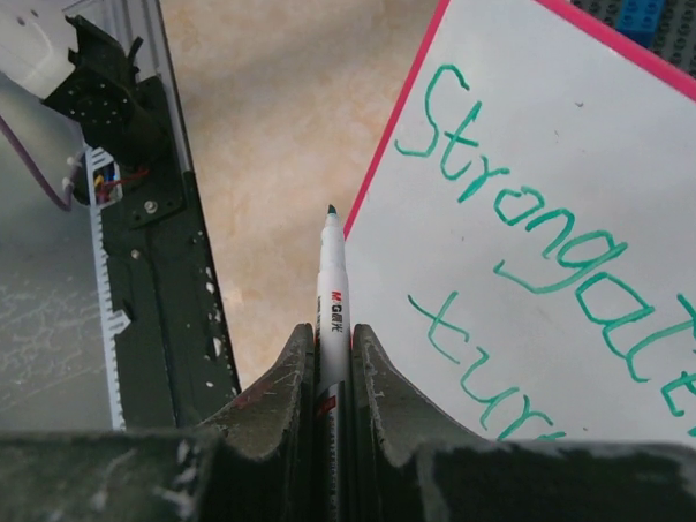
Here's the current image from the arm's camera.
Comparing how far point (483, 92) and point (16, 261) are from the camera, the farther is point (16, 261).
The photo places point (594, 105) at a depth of 22.3 cm.
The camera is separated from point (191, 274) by 50.9 cm.
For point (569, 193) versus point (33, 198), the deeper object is point (33, 198).
